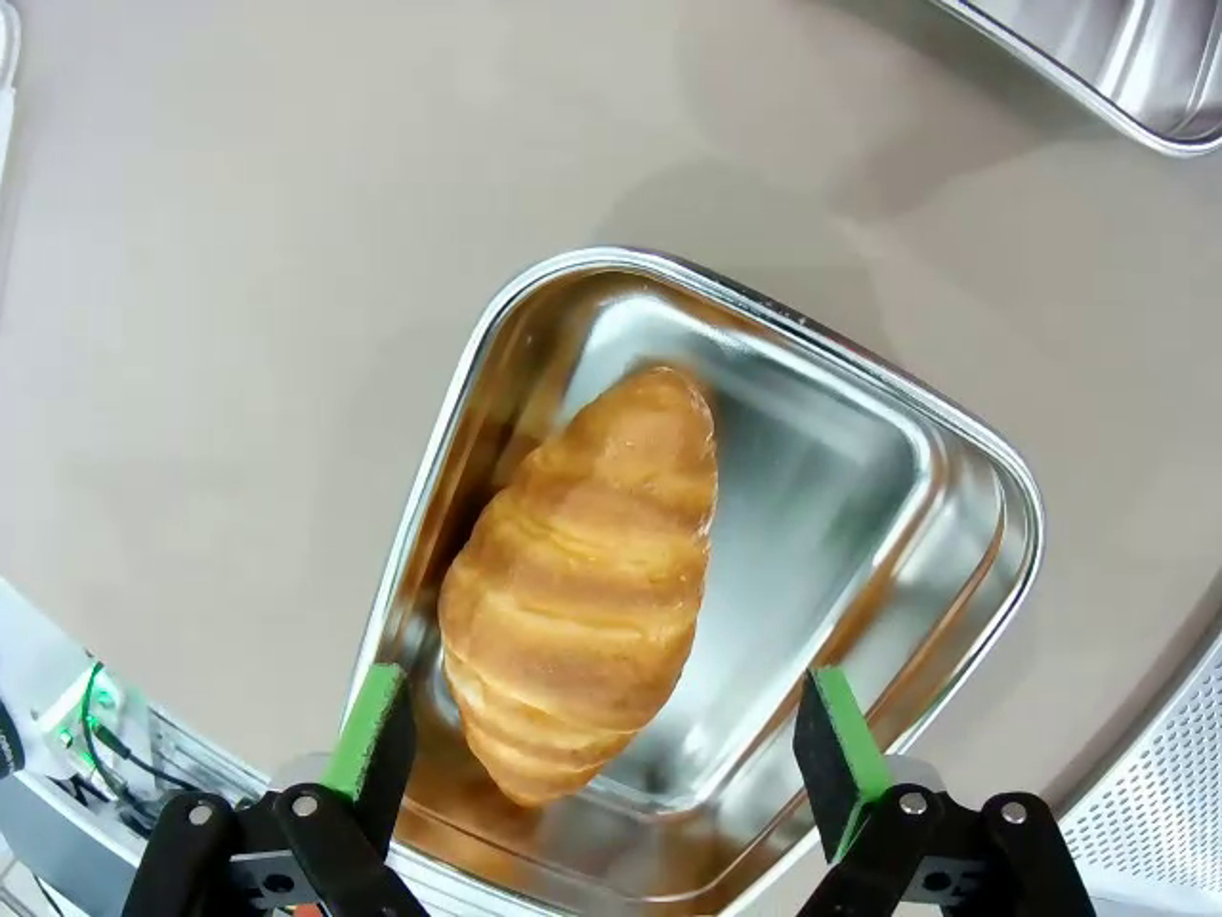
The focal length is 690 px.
Query: Any idea how wide the croissant is?
Options: 4.4 centimeters | 6.3 centimeters
Result: 6.3 centimeters
Query: Quick one: depth of the croissant?
Options: 8.0 centimeters | 16.3 centimeters | 3.9 centimeters | 33.1 centimeters
Result: 16.3 centimeters
